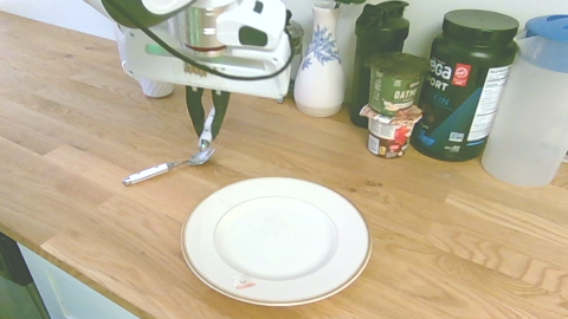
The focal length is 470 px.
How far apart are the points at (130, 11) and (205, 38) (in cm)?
11.6
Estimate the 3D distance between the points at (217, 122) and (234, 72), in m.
0.092
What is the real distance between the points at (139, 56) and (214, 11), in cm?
13.0
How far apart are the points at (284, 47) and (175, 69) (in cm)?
13.2
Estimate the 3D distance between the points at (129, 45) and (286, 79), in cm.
18.6
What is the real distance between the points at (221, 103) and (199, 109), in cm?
3.4
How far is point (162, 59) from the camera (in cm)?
54.5
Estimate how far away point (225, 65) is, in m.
0.536
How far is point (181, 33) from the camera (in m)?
0.486
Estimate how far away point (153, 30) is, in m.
0.517
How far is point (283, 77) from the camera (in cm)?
53.0
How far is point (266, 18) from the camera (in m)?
0.491
